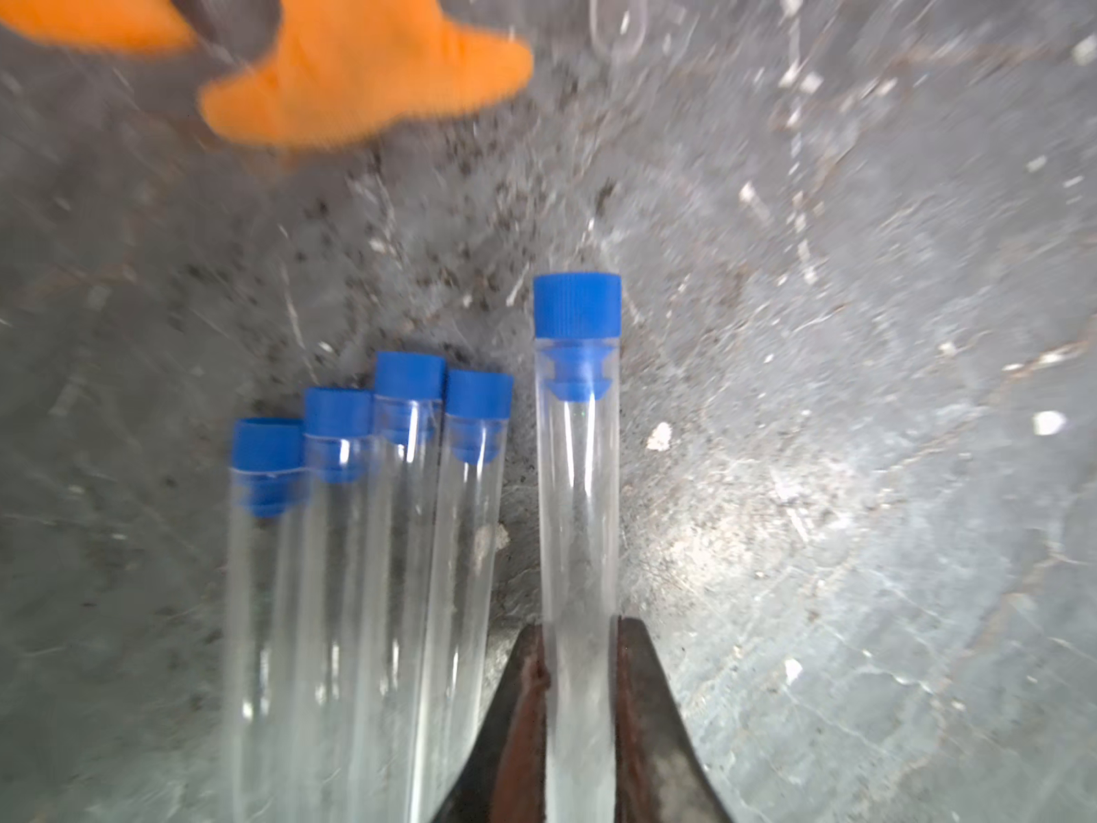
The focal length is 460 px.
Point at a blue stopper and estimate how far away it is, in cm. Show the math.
Position in the image: (412, 375)
Edge pixels: (376, 373), (444, 380)
Size in pixels = √((444 - 376)² + (380 - 373)²) = 68 px
Actual size ≈ 1.6 cm
Depth = focal length × actual size / size in pixels = 460 × 1.6 / 68 = 10.8 cm
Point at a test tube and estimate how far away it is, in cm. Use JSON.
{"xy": [476, 389], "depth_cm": 10.8}
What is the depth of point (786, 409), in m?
0.126
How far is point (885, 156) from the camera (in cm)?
12.5
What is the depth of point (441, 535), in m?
0.121
